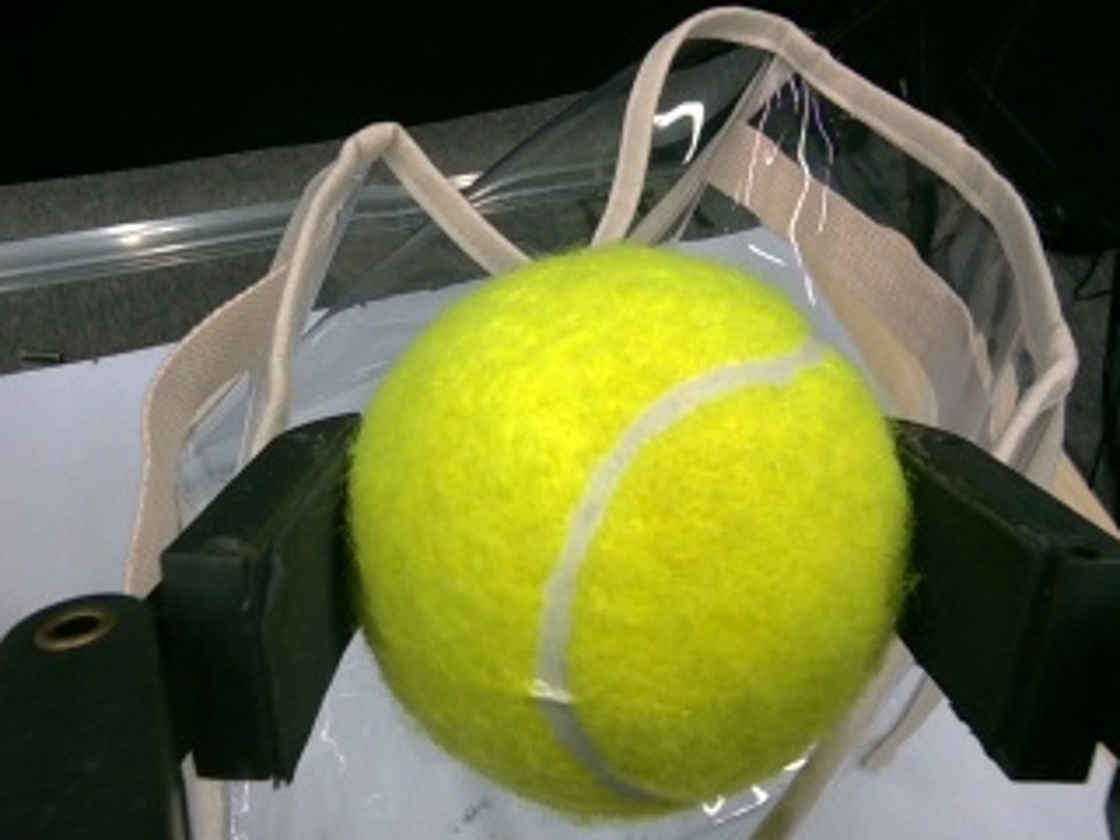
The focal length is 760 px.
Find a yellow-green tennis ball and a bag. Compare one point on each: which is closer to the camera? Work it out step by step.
Yellow-green tennis ball: pixel (628, 502), depth ≈ 6.9 cm
Bag: pixel (736, 155), depth ≈ 29.9 cm
Compare the depths: 6.9 < 29.9
Closer to the camera: yellow-green tennis ball
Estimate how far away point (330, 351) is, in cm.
37.3
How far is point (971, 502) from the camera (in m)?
0.078
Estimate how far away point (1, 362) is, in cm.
109.0
